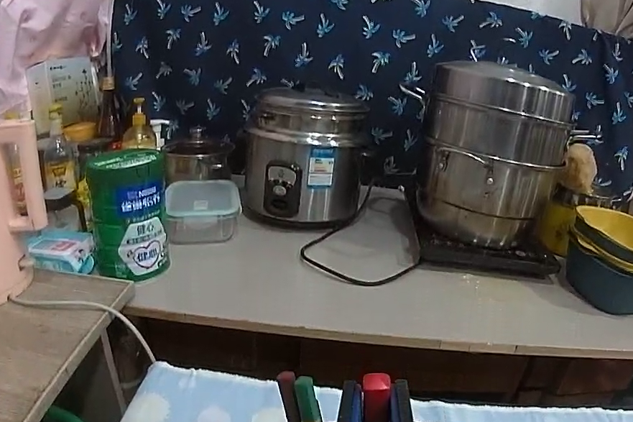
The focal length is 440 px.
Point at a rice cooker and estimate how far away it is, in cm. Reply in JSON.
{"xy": [302, 170], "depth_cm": 79.1}
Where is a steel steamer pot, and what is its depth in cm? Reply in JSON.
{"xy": [495, 156], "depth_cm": 70.6}
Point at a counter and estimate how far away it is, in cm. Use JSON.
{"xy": [373, 308], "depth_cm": 65.4}
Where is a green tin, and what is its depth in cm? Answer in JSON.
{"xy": [129, 213], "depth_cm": 56.0}
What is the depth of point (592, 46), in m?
0.933
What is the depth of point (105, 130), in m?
0.849
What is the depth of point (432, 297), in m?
0.708
